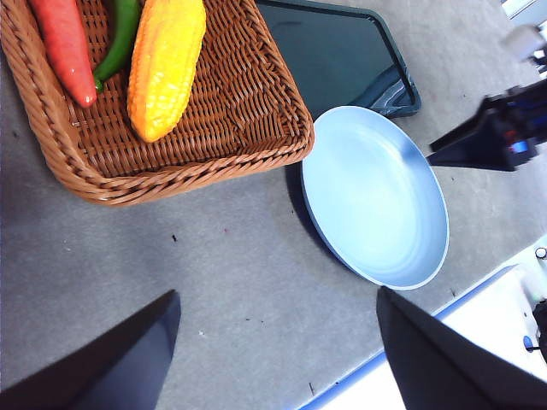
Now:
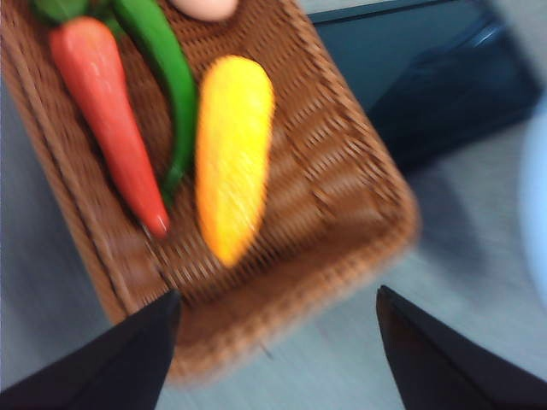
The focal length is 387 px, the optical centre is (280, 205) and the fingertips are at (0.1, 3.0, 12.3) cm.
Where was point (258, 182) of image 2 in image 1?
[186, 75]
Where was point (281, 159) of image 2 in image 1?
[205, 86]
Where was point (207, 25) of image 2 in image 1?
out of view
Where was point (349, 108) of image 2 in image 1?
[269, 46]
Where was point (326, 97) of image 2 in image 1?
[251, 36]
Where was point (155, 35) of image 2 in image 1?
out of view
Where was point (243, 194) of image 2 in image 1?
[172, 77]
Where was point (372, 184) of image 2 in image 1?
[281, 107]
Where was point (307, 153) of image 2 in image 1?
[229, 84]
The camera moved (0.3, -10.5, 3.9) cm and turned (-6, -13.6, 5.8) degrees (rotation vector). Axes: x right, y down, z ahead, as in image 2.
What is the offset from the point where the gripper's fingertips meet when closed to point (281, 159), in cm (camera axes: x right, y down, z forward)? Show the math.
In image 1: (205, 86)
Lens distortion: small
Without the rotation = (205, 86) rotated by (6, 13.6, -5.8) degrees = (283, 47)
Shift in y = 47 - 159 = -112 px
Pixels from centre = 47 - 205 = -158 px
Depth = (focal length * move down - pixels from centre * move ahead) / shift = (387 * (-10.5) - (-158) * 3.9) / (-112) = (-4063.5 - (-616.2)) / (-112) = -3447.3 / (-112) = 30.8 cm
Right of the camera = (x - centre x) * depth / focal length = (281 - 280) * 30.8 / 387 = 0.1 cm
Down from the camera = (y - centre y) * depth / focal length = (159 - 205) * 30.8 / 387 = -3.7 cm
Offset = (right, down, depth) - fingertips = (0.1, -3.7, 30.8) - (0.1, 3.0, 12.3) = (0.0, -6.7, 18.5) cm
Between the fingers? no
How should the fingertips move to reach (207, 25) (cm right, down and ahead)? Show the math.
In image 1: out of view, so can't triangulate
Depth by eye ≈ 31.6 cm
Right of the camera = (x - centre x) * depth / focal length = (207 - 280) * 31.6 / 387 = -6.0 cm
Down from the camera = (y - centre y) * depth / focal length = (25 - 205) * 31.6 / 387 = -14.7 cm
Offset = (right, down, depth) - fingertips = (-6.0, -14.7, 31.6) - (0.1, 3.0, 12.3) = (-6.1, -17.7, 19.3) cm
Between the fingers? no
